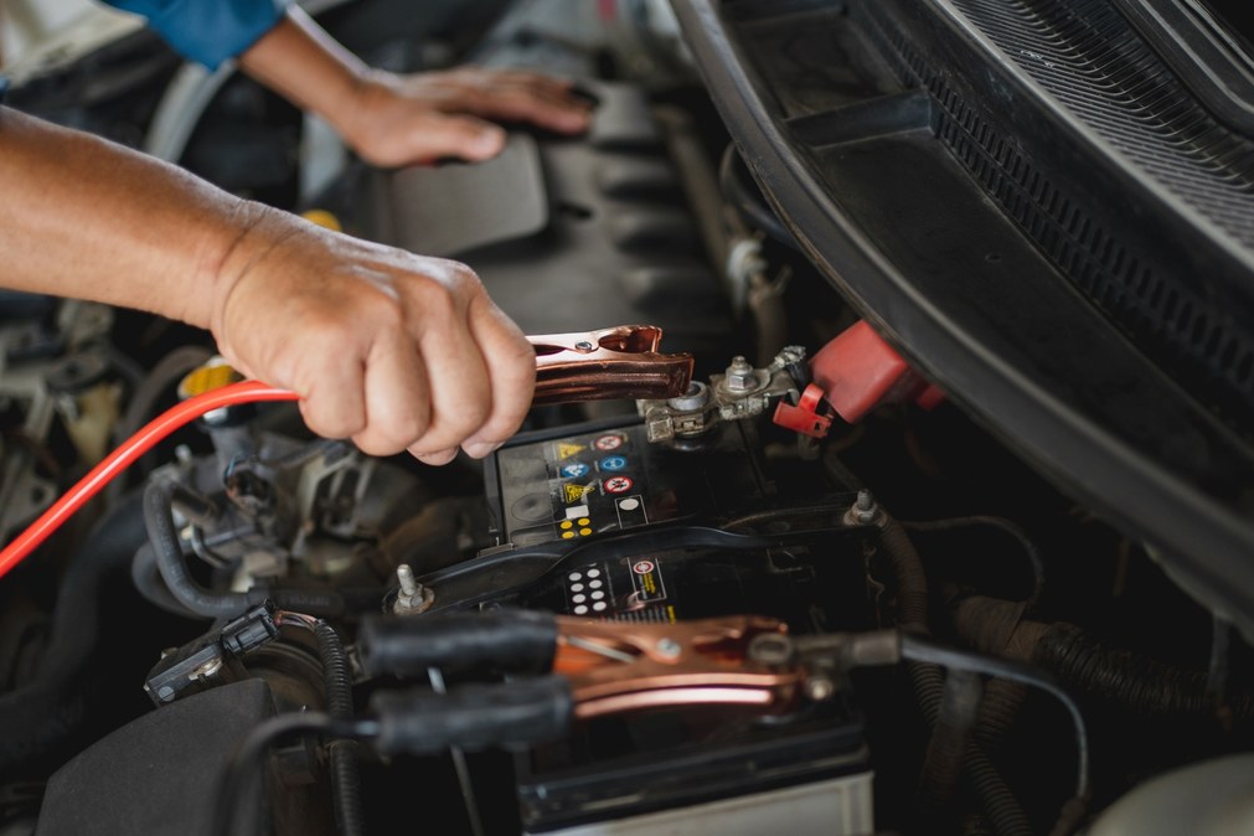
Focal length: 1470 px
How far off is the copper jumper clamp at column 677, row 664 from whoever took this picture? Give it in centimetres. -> 57.1 cm
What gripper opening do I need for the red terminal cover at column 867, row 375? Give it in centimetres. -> 4.3 cm
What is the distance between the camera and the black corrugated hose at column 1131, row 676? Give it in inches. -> 25.8 in
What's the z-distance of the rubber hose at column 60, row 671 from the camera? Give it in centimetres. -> 76.9 cm
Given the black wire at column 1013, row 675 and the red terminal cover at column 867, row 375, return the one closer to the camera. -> the black wire
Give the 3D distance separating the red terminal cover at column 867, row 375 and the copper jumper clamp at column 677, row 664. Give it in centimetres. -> 19.3 cm
